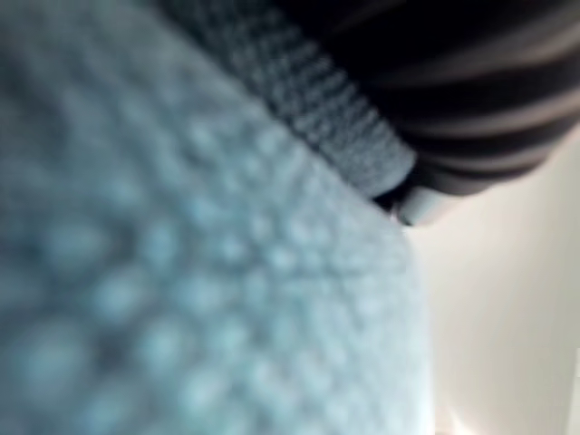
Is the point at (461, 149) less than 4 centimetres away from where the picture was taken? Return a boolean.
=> false
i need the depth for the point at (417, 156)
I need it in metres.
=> 0.071 metres
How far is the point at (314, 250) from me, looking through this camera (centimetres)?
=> 4.4 centimetres
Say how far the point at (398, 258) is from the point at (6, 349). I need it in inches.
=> 2.5 inches
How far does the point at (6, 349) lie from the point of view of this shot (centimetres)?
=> 2.4 centimetres
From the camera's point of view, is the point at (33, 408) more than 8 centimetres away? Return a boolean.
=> false
